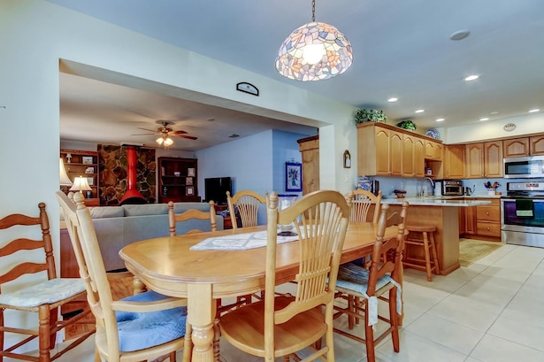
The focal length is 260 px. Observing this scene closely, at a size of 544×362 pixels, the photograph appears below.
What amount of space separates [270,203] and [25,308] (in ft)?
5.05

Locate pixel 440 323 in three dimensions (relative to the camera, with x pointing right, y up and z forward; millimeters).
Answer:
(1369, -1155, 2119)

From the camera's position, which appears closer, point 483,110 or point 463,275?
point 463,275

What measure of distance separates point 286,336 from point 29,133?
2.10 m

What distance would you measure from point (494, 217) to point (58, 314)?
6.87 m

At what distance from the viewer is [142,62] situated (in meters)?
2.28

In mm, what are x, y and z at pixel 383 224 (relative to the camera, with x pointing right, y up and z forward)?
(612, -238, 1434)

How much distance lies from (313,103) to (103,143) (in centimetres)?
656

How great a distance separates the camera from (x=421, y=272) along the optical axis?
11.2 ft

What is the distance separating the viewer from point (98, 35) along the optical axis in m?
2.07

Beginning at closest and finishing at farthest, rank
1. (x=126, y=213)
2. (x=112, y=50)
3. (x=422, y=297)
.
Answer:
(x=112, y=50), (x=422, y=297), (x=126, y=213)

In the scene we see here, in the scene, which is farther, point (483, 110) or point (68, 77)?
point (483, 110)

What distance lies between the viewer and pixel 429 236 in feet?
10.8

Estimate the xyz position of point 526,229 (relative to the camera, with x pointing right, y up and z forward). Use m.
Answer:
(4.60, -0.88, 4.74)

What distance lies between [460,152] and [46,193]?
7339 millimetres

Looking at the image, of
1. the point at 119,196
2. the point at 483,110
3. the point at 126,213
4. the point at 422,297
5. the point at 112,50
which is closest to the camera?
the point at 112,50

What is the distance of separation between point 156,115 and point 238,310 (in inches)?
171

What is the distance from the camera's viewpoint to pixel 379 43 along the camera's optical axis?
2490 millimetres

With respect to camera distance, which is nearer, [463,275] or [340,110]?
[463,275]

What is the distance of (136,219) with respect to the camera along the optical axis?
11.8ft

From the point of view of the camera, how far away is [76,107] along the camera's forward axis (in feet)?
13.9

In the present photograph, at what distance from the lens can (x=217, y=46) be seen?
8.13ft

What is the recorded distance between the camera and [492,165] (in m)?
5.62
